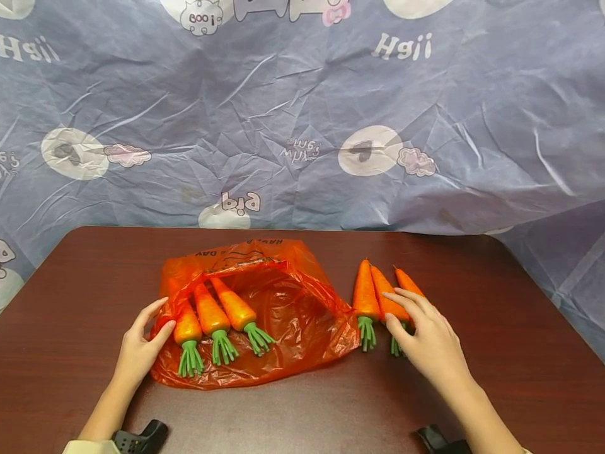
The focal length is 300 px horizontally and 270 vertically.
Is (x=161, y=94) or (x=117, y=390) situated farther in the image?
(x=161, y=94)

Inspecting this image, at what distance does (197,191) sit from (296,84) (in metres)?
0.34

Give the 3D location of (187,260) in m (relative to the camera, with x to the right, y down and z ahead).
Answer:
(-0.215, 0.070, 0.534)

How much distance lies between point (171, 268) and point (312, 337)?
0.926 feet

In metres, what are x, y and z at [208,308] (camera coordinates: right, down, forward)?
(-0.155, 0.151, 0.476)

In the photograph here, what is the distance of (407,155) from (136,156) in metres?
0.57

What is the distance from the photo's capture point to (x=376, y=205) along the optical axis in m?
0.75

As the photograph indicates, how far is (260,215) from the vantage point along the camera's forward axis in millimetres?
757

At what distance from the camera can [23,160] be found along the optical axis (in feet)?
1.72

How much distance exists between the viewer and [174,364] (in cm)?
43.0

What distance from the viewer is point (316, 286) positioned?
0.48m

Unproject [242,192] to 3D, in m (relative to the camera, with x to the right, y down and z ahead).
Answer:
(-0.145, -0.092, 0.699)

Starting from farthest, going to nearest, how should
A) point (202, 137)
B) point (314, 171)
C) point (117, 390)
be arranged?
point (314, 171), point (202, 137), point (117, 390)

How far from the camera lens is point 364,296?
0.53m

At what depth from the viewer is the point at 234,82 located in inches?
19.89

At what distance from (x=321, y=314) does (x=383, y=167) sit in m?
0.39

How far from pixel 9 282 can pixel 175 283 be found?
355 mm

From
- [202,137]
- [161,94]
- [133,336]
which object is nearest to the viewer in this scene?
[133,336]

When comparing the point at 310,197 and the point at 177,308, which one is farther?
the point at 310,197

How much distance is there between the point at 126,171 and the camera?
0.61 metres

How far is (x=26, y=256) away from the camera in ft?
1.82

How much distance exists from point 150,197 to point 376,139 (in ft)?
1.74

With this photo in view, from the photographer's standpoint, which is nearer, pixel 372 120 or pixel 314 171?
pixel 372 120
